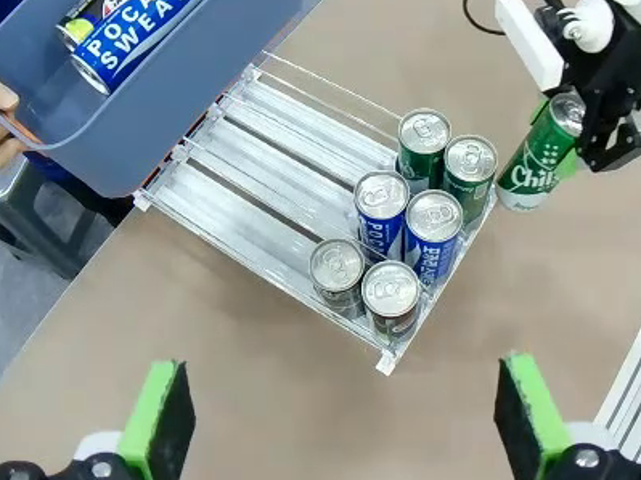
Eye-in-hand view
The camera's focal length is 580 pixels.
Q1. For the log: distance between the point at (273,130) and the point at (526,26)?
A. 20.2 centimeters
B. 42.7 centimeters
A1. B.

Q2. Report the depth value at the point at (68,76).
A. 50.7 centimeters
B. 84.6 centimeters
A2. A.

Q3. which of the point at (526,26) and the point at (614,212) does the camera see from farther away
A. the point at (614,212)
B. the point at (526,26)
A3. A.

